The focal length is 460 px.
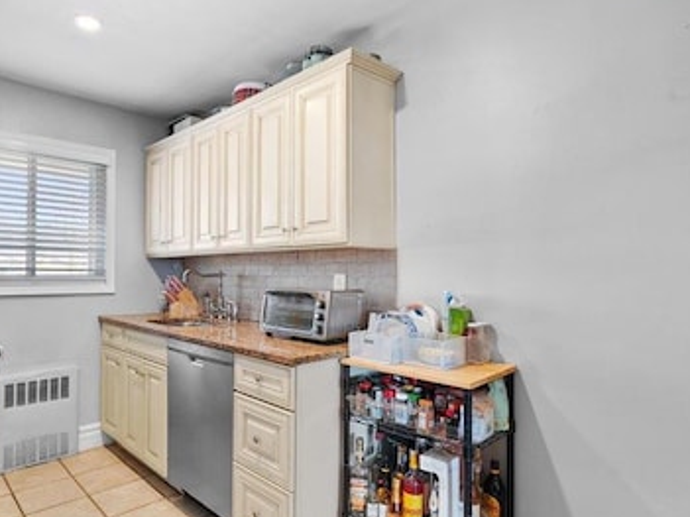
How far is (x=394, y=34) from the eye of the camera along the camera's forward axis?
238 centimetres

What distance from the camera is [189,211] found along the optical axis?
3118 mm

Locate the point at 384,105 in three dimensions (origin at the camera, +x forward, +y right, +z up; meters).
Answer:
(2.34, 0.17, 0.76)

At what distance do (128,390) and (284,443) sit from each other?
1.53 m

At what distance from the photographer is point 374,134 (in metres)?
2.29

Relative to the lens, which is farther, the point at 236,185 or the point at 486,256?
the point at 236,185

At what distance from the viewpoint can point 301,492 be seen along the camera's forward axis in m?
1.83

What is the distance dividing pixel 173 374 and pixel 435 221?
1615 mm

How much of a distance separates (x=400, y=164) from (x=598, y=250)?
38.5 inches

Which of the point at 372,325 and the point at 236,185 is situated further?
the point at 236,185

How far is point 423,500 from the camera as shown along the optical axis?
1773 millimetres

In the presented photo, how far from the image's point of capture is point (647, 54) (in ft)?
5.54

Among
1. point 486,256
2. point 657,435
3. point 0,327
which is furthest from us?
point 0,327

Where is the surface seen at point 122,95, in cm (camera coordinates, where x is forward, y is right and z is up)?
(316, -162, 117)

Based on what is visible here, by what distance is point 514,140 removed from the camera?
197 centimetres

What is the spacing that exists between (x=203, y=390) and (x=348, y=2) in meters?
2.03

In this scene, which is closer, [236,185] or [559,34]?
[559,34]

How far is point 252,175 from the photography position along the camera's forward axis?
2.66 m

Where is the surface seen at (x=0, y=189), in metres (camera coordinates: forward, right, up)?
(2.82, -2.32, 0.46)

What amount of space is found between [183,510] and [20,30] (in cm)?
273

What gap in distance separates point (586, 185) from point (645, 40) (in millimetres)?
497

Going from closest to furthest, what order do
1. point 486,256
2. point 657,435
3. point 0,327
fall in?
1. point 657,435
2. point 486,256
3. point 0,327

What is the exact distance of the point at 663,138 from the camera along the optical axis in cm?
165
